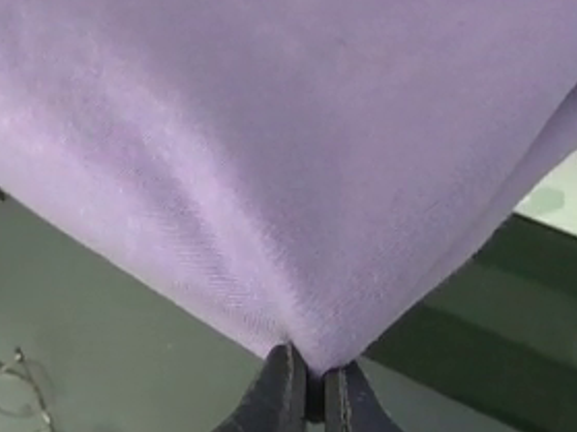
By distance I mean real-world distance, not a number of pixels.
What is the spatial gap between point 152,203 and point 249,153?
20 millimetres

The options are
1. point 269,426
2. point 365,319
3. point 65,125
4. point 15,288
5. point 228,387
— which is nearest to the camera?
point 269,426

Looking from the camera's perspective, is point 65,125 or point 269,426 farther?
point 65,125

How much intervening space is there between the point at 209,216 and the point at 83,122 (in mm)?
35

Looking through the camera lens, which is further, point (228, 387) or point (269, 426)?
point (228, 387)

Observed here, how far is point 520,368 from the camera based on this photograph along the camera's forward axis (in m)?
0.384

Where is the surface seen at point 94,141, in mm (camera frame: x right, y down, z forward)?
(-38, -14, 160)

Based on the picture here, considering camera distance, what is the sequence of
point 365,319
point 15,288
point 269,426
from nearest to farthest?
point 269,426 → point 365,319 → point 15,288

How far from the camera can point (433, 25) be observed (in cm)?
20.7

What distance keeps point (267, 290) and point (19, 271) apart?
1.603ft

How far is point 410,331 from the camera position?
1.354 ft

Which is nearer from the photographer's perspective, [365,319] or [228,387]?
[365,319]

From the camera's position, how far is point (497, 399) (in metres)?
0.399

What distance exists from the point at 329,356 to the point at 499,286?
0.863 feet

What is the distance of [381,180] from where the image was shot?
0.156 m

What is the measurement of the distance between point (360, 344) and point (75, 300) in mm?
460

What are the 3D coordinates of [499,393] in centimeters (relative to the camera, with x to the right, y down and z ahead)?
(10.5, 8.8, 39.6)

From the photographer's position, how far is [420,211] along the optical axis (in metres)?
0.152

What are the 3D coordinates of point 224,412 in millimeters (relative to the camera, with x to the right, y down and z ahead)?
(-41, 128, 526)

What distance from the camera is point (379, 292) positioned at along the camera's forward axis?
0.139 meters

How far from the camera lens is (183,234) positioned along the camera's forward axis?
5.90 inches

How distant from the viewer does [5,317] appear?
0.625 meters

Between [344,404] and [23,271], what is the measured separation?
52.0cm
